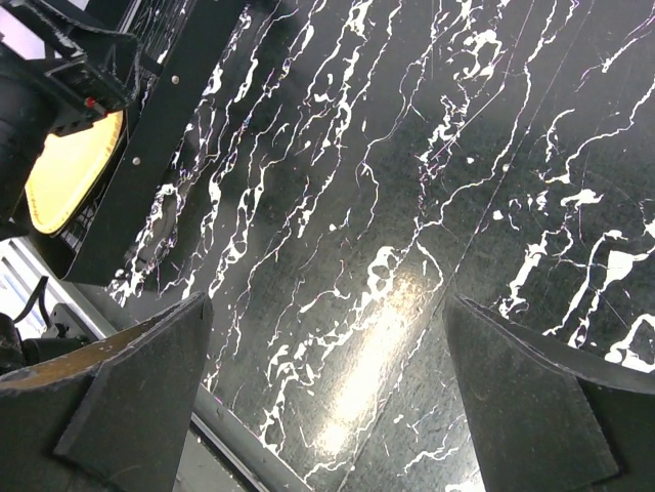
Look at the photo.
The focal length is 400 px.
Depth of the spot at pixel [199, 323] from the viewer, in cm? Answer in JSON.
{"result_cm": 13.4}
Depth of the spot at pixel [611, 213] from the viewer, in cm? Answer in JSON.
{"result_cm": 25.5}
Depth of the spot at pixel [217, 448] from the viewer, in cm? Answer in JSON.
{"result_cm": 37.5}
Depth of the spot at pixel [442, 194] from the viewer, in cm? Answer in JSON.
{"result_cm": 31.1}
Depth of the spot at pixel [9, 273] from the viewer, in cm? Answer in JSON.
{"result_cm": 62.9}
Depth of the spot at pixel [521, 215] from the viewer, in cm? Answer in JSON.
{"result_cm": 28.1}
